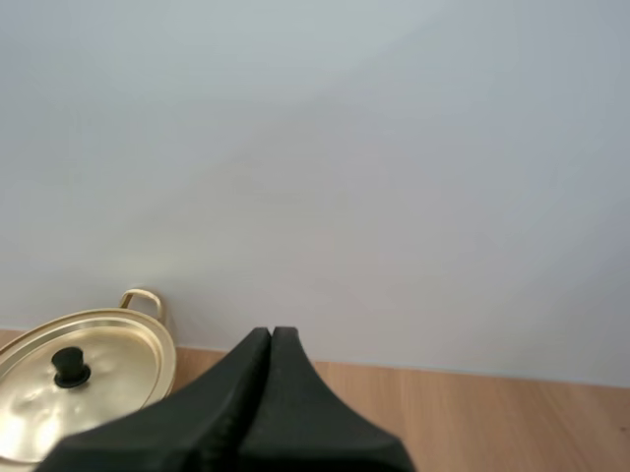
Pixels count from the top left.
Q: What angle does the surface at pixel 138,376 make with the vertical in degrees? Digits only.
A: 82
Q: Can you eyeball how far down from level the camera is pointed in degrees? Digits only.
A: 32
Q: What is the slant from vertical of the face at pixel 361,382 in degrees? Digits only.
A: 90
